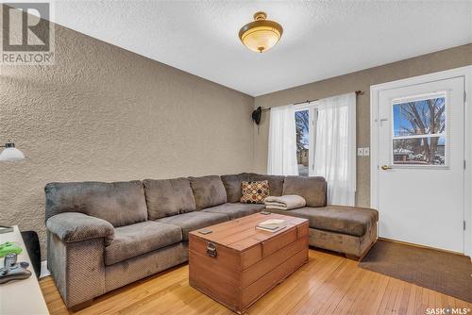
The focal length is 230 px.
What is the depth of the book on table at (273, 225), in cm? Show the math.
Endpoints: (256, 225), (287, 225)
True span ~ 29.1 cm
Span in the image = 287 - 256 = 31 px
Distance from the camera = focal length * true span / span in the image = 230 * 29.1 / 31 = 215.9 cm
